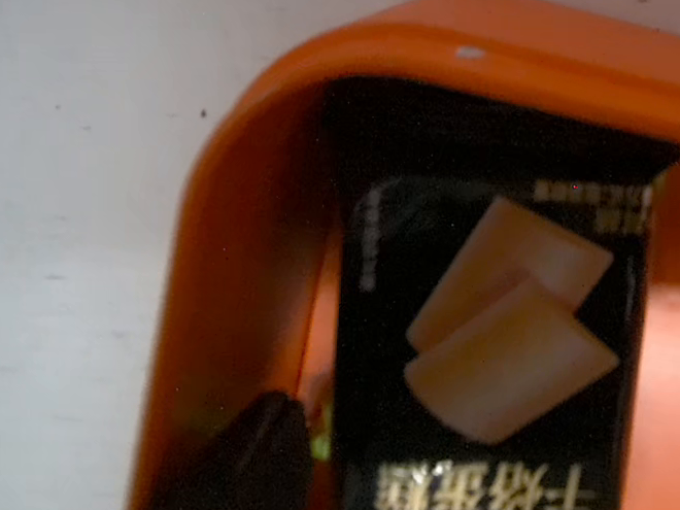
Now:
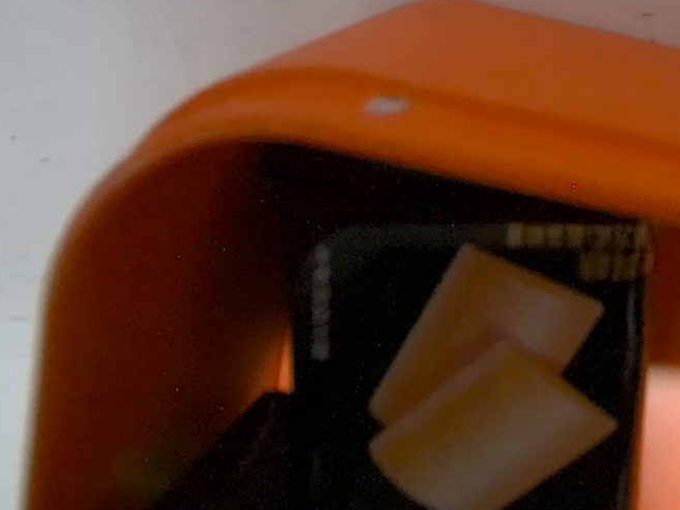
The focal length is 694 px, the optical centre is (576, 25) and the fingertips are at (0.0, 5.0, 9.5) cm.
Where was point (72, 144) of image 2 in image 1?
[110, 118]
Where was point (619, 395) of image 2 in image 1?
[622, 335]
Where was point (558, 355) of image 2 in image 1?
[573, 297]
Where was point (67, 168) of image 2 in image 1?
[107, 138]
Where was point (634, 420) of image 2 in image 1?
[634, 356]
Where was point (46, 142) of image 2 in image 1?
[87, 112]
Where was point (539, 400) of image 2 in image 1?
[553, 336]
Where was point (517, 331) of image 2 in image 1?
[538, 273]
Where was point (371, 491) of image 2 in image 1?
[402, 411]
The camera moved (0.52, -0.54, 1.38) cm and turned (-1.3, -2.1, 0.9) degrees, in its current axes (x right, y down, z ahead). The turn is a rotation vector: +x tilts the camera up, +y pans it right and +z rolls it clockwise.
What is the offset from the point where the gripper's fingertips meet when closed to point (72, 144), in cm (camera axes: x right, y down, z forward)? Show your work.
Same point in image 1: (110, 118)
Lens distortion: small
Without the rotation = (110, 118) rotated by (1.3, 2.1, -0.9) degrees = (149, 107)
Parallax in x = 149 - 72 = 77 px
Pixels from centre = 149 - 576 = -427 px
Depth = (focal length * move right - pixels from centre * move ahead) / parallax = (694 * 0.52 - (-427) * 1.38) / 77 = (360.88 - (-589.26)) / 77 = 950.14 / 77 = 12.3 cm
Right of the camera = (x - centre x) * depth / focal length = (72 - 576) * 12.3 / 694 = -8.9 cm
Down from the camera = (y - centre y) * depth / focal length = (144 - 25) * 12.3 / 694 = 2.1 cm
Offset = (right, down, depth) - fingertips = (-8.9, 2.1, 12.3) - (0.0, 5.0, 9.5) = (-8.9, -2.9, 2.8) cm
Is that point where the fingertips would close? no
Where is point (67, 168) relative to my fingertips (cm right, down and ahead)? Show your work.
Same point in image 1: (107, 138)
Lens distortion: small
Without the rotation = (107, 138) rotated by (1.3, 2.1, -0.9) degrees = (146, 126)
Parallax in x = 146 - 67 = 79 px
Pixels from centre = 146 - 576 = -430 px
Depth = (focal length * move right - pixels from centre * move ahead) / parallax = (694 * 0.52 - (-430) * 1.38) / 79 = (360.88 - (-593.4)) / 79 = 954.28 / 79 = 12.1 cm
Right of the camera ≈ -8.9 cm
Down from the camera ≈ 2.3 cm
Offset = (right, down, depth) - fingertips = (-8.9, 2.3, 12.1) - (0.0, 5.0, 9.5) = (-8.9, -2.7, 2.6) cm
Is that point where the fingertips would close? no
